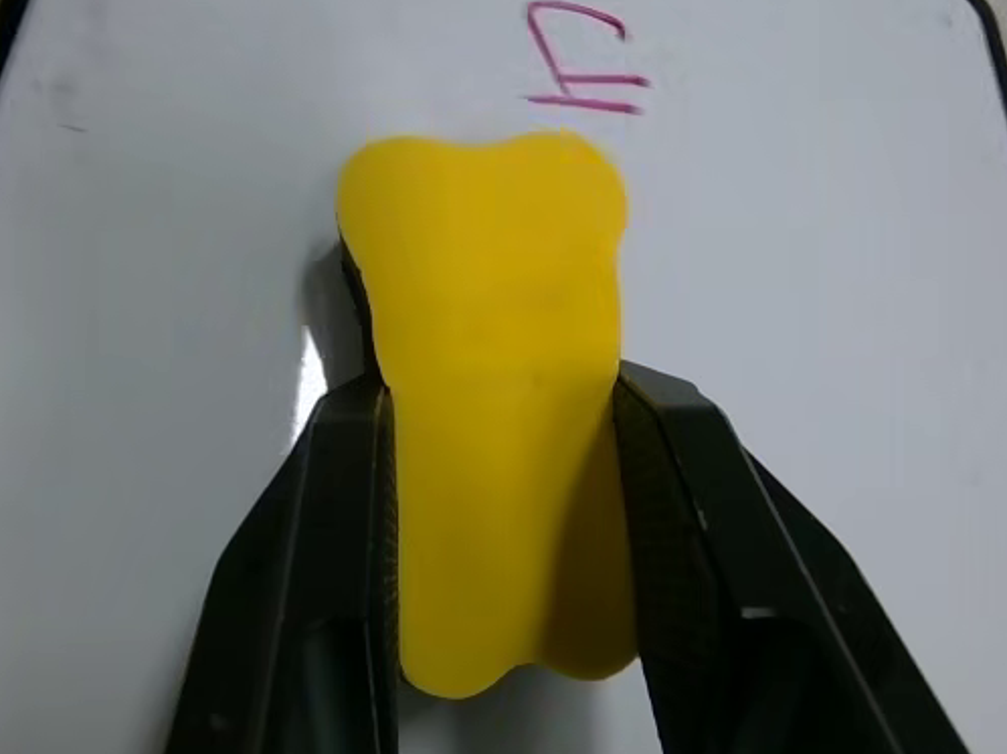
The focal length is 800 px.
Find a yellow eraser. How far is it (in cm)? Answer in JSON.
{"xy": [482, 245], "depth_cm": 10.0}
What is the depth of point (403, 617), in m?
0.09
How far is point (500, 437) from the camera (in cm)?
9.2
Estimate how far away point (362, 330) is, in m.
0.10
